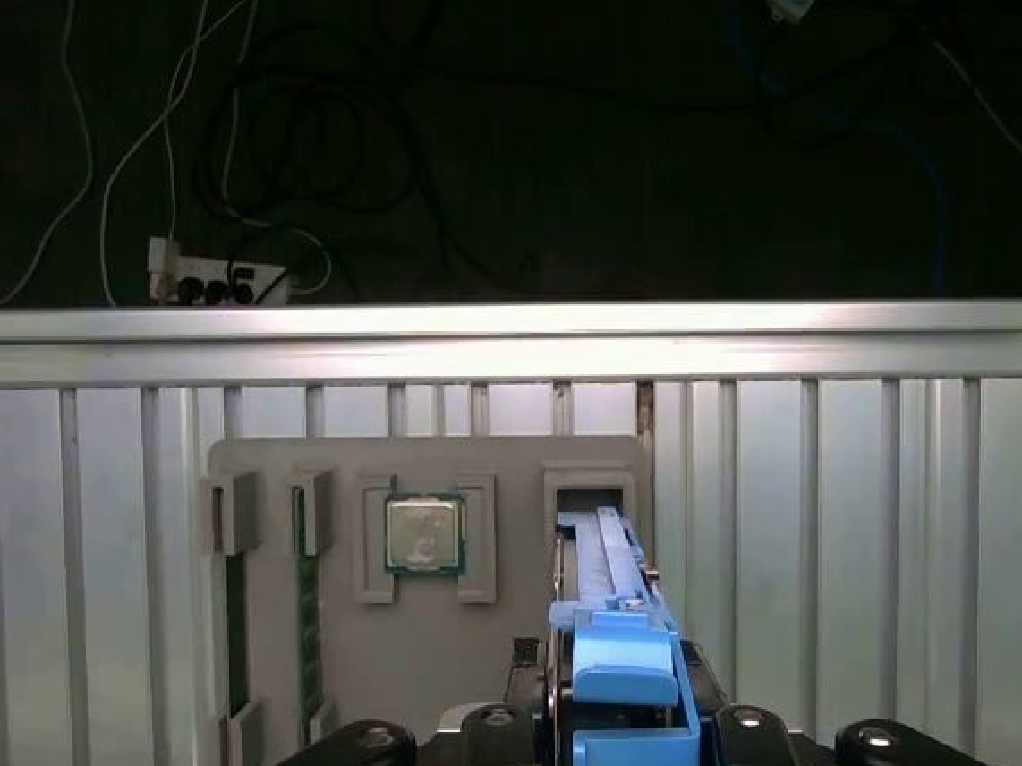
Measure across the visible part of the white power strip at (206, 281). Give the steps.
Physical span ≈ 17.2 cm
Opposite edges: (149, 268), (261, 294)
Span in the image = √((261 − 149)² + (294 − 268)²) = 115 px
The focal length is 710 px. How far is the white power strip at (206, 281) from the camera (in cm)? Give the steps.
Depth = focal length × physical span / span in the image = 710 × 17.2 / 115 = 106.2 cm
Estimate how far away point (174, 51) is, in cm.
116.0
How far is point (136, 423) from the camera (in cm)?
34.0
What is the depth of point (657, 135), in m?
1.170
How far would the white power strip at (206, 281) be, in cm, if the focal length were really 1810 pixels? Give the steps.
Depth = focal length × physical span / span in the image = 1810 × 17.2 / 115 = 270.7 cm
